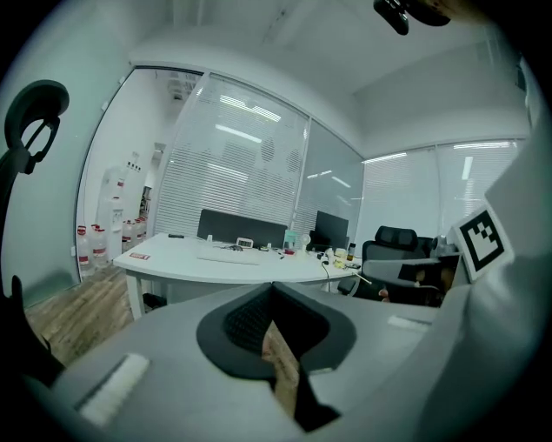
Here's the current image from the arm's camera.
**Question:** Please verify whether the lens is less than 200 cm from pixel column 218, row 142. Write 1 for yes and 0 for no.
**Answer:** 1

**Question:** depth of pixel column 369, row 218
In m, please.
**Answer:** approximately 1.888 m

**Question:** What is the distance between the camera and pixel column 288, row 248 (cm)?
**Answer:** approximately 132.0 cm

